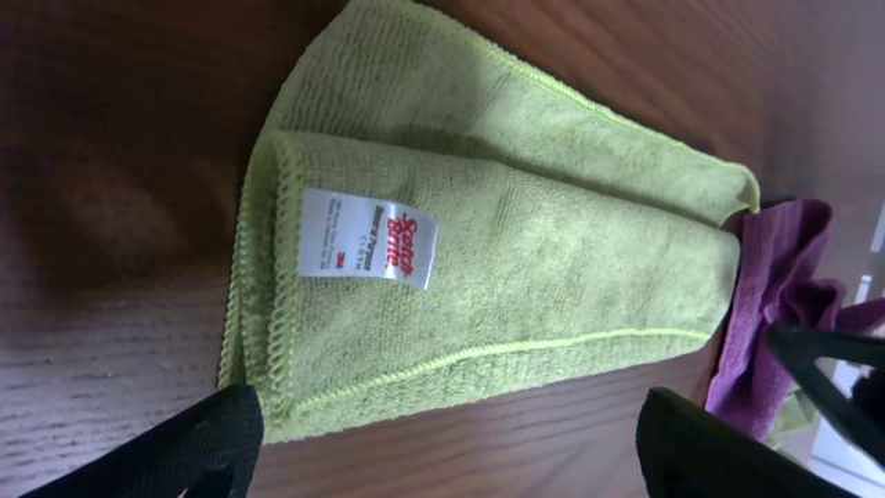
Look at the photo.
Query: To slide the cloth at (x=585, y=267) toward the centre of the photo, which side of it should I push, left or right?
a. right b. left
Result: a
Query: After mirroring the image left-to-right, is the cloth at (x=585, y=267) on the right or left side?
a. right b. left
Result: b
